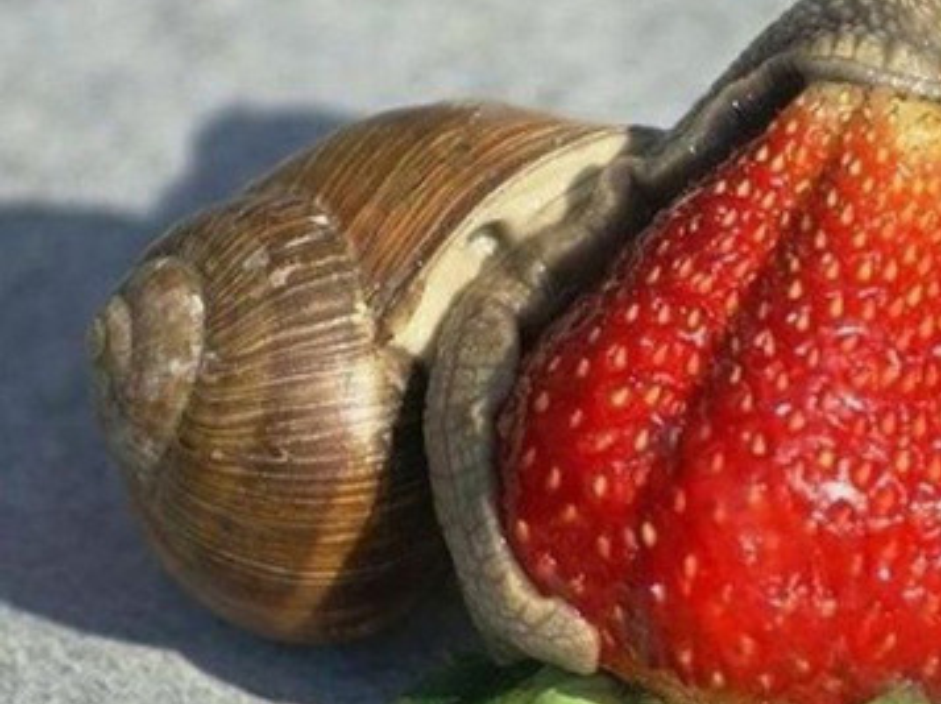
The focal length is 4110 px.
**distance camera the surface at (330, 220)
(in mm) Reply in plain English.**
I'd estimate 293 millimetres.

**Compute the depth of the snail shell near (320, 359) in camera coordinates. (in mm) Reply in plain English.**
Roughly 287 millimetres.

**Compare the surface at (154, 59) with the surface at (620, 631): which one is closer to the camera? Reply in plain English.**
The surface at (620, 631) is in front.

